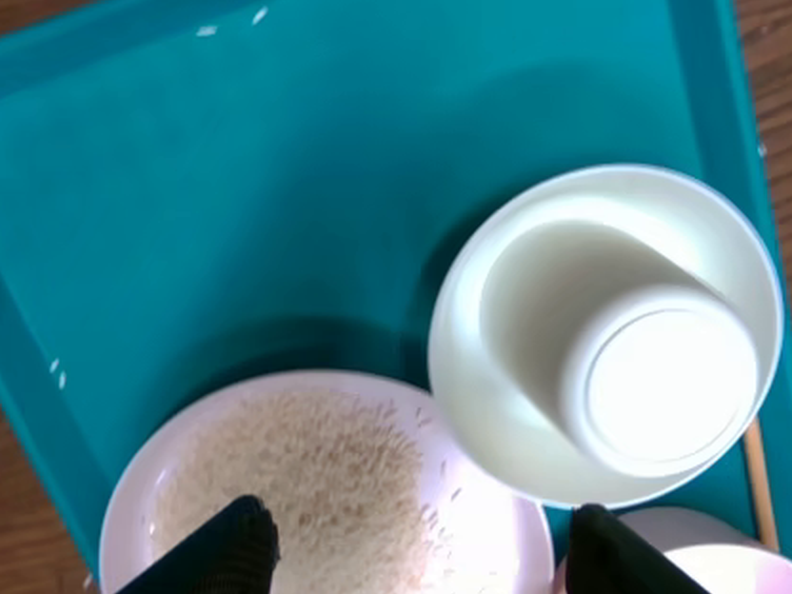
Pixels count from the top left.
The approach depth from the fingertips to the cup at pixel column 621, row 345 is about 3 inches.
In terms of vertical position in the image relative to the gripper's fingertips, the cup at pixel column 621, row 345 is further up.
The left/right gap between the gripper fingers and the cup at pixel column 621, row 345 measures 2 inches right.
